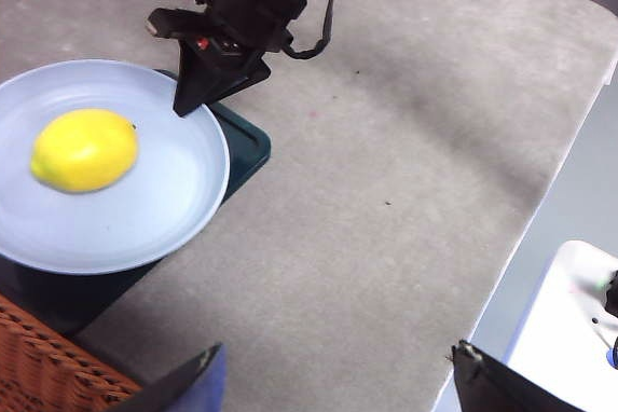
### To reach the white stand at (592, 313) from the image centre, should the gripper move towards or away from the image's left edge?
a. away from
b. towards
a

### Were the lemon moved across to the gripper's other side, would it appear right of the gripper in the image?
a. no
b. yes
b

